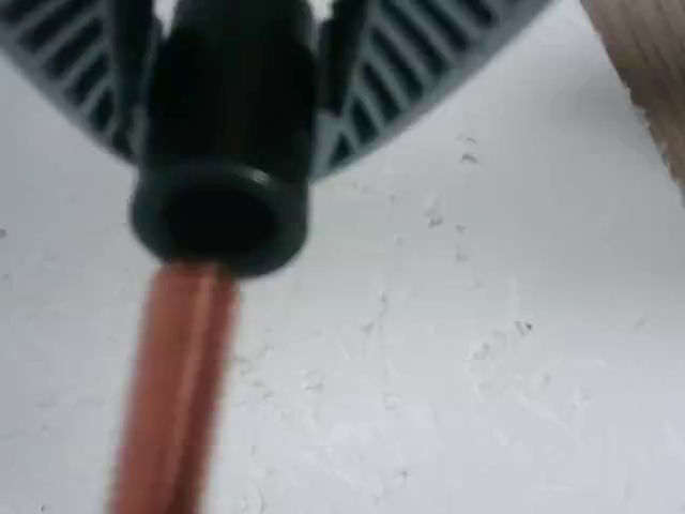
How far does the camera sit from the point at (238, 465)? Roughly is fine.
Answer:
21 centimeters
